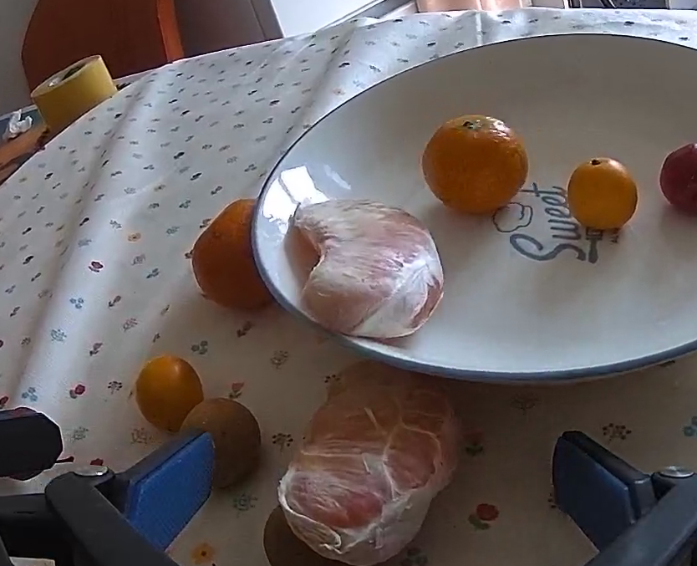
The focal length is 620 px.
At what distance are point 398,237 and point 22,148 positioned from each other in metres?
0.538

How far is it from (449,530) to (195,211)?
0.749ft

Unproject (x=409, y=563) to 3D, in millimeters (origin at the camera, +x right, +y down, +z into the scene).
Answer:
(15, 72, 147)

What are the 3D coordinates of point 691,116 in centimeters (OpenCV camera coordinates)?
(14.0, -6.9, 22.1)

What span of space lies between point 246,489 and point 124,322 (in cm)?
12.1

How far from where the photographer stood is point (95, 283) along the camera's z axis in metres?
0.291

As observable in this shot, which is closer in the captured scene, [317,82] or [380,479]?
[380,479]

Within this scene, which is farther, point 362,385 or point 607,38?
point 607,38

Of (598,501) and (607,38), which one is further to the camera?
(607,38)

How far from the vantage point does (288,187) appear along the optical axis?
240 mm

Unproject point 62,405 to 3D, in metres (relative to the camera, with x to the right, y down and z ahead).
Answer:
(-0.120, 0.051, 0.237)

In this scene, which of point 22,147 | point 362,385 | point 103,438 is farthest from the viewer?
point 22,147

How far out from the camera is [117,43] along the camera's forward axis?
3.516ft

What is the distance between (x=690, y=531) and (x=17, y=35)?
4.802 ft

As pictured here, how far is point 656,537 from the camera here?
68 millimetres

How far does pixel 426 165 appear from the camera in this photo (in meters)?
0.235

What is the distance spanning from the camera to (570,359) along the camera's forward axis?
169 mm

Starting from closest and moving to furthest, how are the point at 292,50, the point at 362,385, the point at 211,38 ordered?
the point at 362,385
the point at 292,50
the point at 211,38

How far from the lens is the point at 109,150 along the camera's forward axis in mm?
415

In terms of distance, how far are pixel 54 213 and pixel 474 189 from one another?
0.299 meters

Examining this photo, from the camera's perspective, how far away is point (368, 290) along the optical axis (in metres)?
0.160

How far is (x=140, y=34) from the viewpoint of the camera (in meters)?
1.024

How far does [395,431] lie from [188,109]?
38.3 cm
